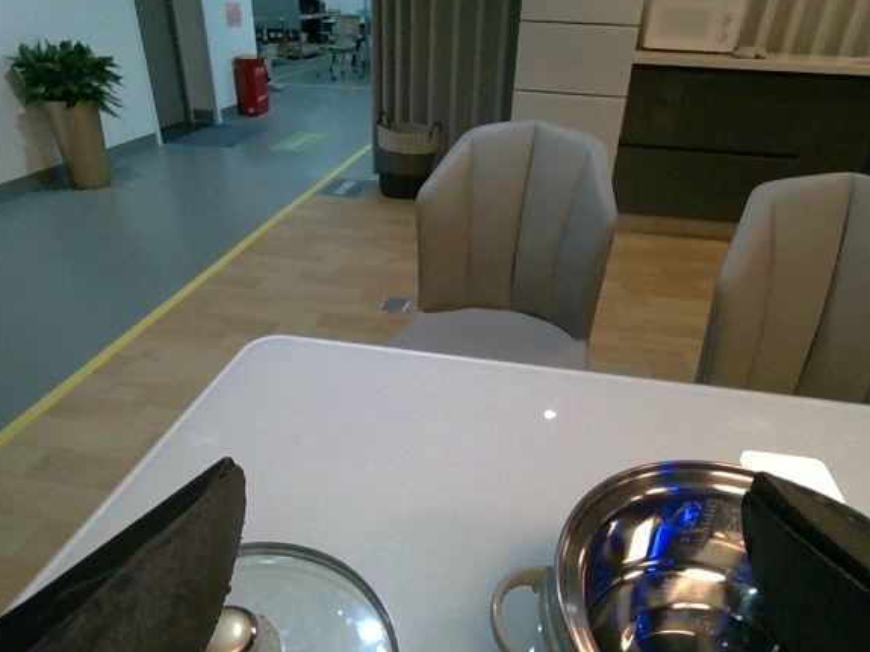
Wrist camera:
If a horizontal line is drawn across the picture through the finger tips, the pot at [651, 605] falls below it.
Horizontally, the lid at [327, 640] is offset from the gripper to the left.
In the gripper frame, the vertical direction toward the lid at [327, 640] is down.
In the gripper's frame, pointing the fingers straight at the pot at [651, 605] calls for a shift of 14.2 centimeters to the right and 29.2 centimeters down.
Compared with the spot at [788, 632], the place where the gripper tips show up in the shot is higher.
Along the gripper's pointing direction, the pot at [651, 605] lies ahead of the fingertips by 20.1 centimeters.
